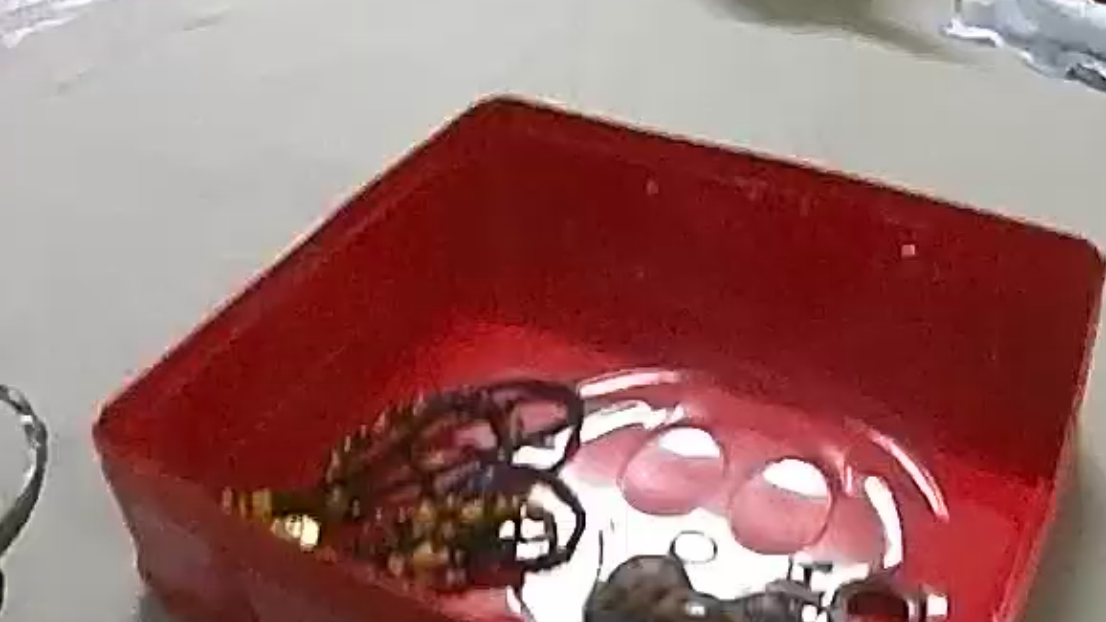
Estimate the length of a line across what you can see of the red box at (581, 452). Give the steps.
Actual size: about 28.1 cm
Edges: (167, 357), (1038, 558)
Size in the image = sqrt((1038 - 167)^2 + (558 - 357)^2) = 894 px
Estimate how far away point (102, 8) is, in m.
0.695
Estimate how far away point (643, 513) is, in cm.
37.8
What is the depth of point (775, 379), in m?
0.432
